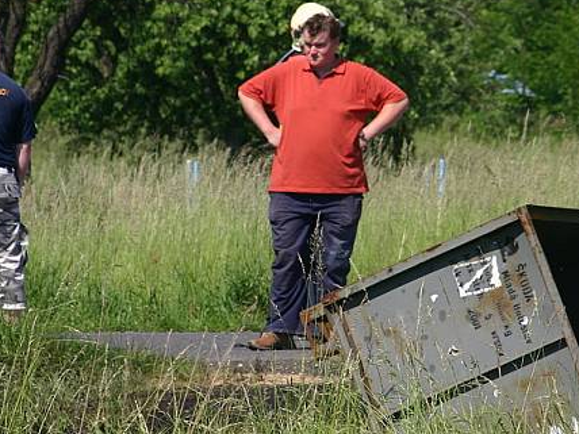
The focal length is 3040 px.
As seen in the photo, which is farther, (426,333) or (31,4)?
(31,4)

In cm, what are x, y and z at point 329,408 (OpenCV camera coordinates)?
(16, 77, 1214)

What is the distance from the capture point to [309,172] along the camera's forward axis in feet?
55.2

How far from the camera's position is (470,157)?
36402mm

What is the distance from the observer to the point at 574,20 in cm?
6845

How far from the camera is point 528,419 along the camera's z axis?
11.7 m

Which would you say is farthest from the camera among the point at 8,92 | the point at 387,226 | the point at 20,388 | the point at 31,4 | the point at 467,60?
the point at 467,60

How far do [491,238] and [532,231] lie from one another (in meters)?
0.26

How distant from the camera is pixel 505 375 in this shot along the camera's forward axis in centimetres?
1195

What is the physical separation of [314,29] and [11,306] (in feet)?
7.35

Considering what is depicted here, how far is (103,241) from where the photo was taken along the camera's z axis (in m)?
22.7

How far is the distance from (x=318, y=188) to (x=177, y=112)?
29.6m

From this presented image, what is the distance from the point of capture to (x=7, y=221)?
1671cm

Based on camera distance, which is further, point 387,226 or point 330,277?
point 387,226

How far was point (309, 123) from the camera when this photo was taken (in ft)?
55.1

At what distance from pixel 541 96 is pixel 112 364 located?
54.0 meters

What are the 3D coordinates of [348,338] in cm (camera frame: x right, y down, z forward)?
(24, 50, 1246)

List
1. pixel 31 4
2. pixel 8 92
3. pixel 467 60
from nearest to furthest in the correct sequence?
pixel 8 92 → pixel 31 4 → pixel 467 60

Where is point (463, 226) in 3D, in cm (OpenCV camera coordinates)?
(144, 8, 2521)

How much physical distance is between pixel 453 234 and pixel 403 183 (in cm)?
321

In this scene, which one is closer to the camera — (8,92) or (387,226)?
(8,92)

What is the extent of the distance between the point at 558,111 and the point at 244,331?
158 ft

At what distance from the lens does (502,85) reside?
227ft
